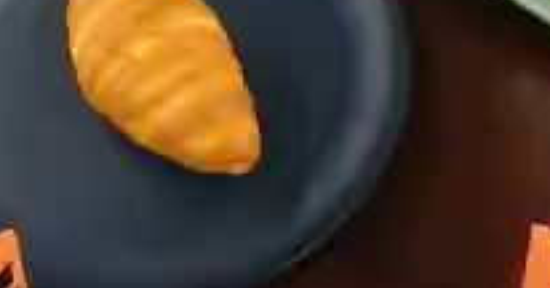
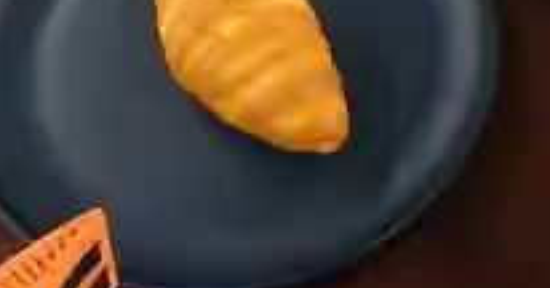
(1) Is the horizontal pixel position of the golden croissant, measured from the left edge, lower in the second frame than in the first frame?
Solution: no
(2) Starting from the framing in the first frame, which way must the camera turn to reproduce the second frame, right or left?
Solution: left
